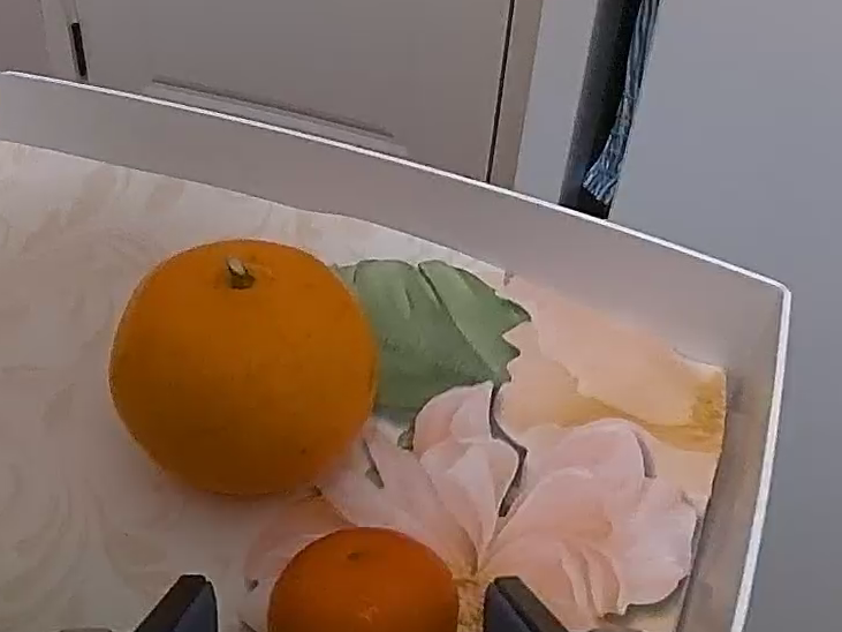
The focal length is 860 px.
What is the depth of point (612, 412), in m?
0.207
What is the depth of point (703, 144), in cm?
25.8
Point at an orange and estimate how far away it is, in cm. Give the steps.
Location: (247, 352)
Opposite edges: (110, 367), (377, 367)
Apparent span = 377 - 110 = 267 px
Actual span ~ 5.9 cm
Depth = focal length * actual span / apparent span = 860 * 5.9 / 267 = 19.0 cm
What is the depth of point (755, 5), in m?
0.217
